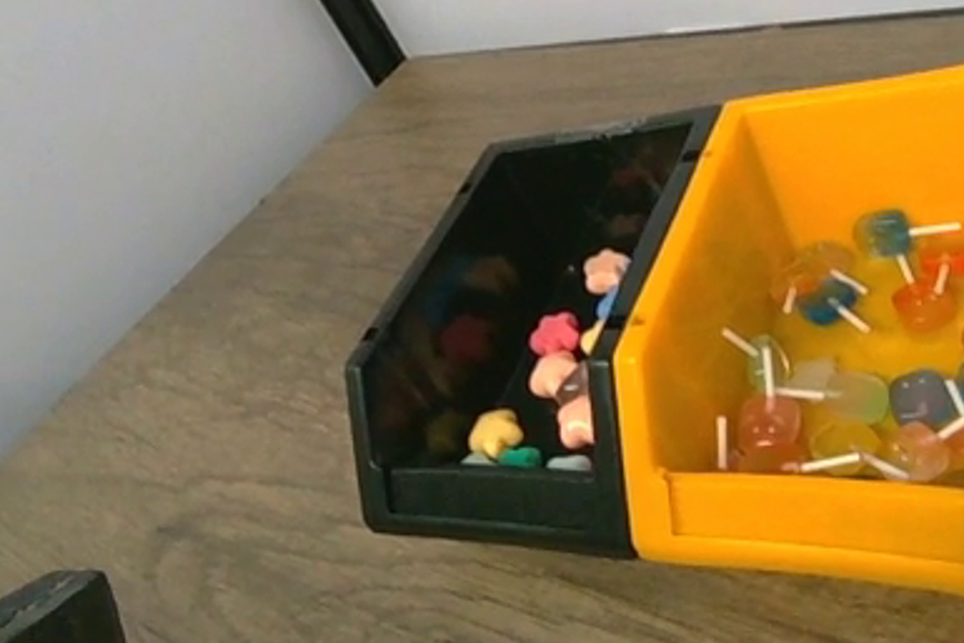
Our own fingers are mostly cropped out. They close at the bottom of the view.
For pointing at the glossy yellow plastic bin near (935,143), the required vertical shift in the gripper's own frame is down.
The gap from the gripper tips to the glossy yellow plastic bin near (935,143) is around 0.316 meters.
